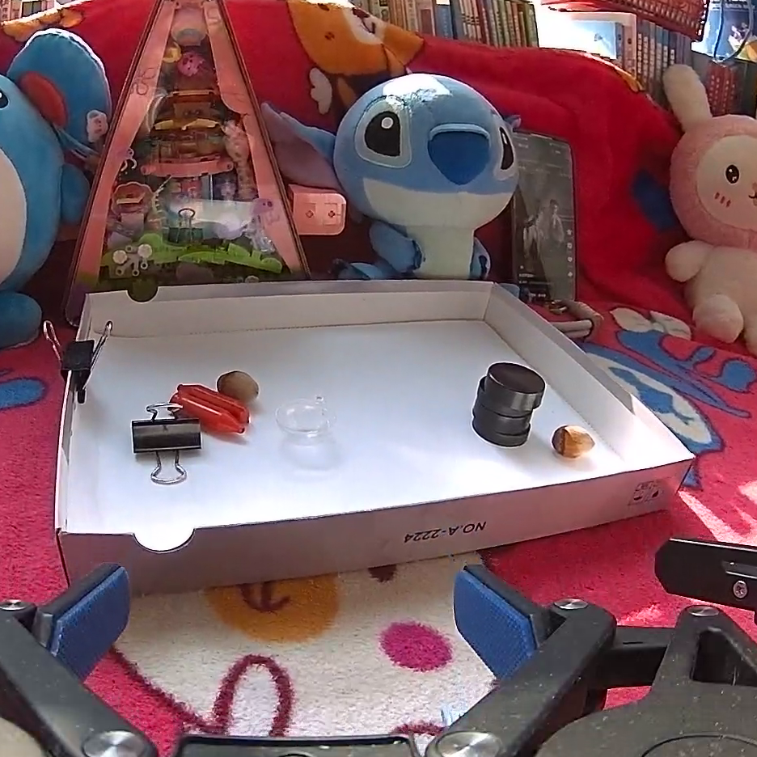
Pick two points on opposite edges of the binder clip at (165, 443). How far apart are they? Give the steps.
Actual size ≈ 3.3 cm
Opposite edges: (132, 445), (200, 441)
Apparent size = √((200 - 132)² + (445 - 441)²) = 68 px
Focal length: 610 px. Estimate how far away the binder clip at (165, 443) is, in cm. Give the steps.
Depth = focal length × actual size / apparent size = 610 × 3.3 / 68 = 29.6 cm
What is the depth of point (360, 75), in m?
0.441
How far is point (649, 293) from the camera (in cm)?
52.7
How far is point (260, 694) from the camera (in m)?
0.187
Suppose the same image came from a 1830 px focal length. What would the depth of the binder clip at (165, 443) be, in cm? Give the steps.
Depth = focal length × actual size / apparent size = 1830 × 3.3 / 68 = 88.8 cm
